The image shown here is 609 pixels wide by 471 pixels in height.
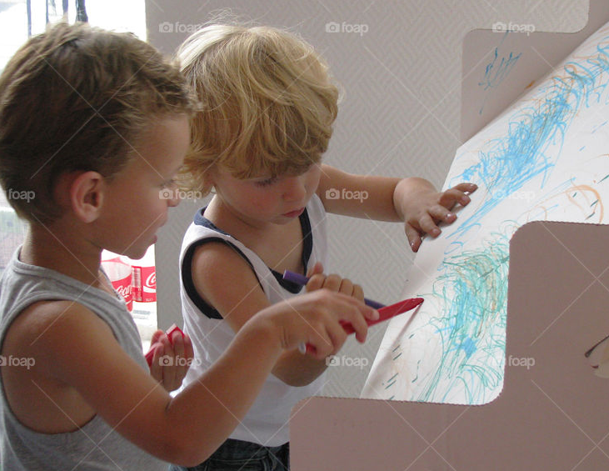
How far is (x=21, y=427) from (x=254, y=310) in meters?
0.24

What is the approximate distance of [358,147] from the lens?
1.45m

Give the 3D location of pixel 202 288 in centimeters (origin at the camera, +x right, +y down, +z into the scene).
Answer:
(-11, 6, 77)

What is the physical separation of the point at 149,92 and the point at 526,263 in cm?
39

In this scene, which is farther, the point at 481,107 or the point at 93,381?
the point at 481,107

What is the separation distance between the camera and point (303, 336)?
1.85ft

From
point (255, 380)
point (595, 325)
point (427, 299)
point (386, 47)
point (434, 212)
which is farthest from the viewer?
point (386, 47)

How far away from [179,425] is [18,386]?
6.3 inches

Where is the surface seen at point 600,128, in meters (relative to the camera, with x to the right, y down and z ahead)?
(0.29, -0.11, 0.71)

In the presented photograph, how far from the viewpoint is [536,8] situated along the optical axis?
1.34 m

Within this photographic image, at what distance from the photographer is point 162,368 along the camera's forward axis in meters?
0.81

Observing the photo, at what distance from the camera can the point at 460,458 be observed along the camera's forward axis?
46 cm

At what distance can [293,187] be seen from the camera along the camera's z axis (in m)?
0.78

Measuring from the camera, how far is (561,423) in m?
0.45

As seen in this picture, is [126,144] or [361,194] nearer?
[126,144]

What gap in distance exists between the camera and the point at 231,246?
77cm

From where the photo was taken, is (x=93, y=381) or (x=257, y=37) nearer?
(x=93, y=381)

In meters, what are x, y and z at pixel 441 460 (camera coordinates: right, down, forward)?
(0.09, 0.15, 0.46)

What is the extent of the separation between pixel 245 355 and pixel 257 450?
0.29m

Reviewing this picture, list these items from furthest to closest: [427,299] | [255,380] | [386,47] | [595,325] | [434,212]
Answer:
[386,47], [434,212], [427,299], [255,380], [595,325]

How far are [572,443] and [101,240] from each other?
1.44ft

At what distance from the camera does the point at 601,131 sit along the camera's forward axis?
2.29ft

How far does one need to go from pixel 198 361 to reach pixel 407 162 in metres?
0.74
